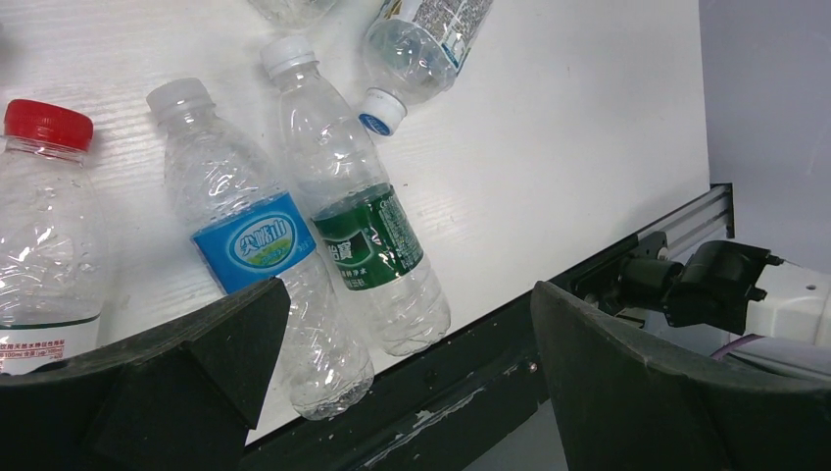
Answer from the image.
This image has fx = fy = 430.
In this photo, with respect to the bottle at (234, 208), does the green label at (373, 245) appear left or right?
right
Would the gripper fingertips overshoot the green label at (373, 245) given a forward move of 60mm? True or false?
false
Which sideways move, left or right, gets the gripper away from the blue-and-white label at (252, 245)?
right
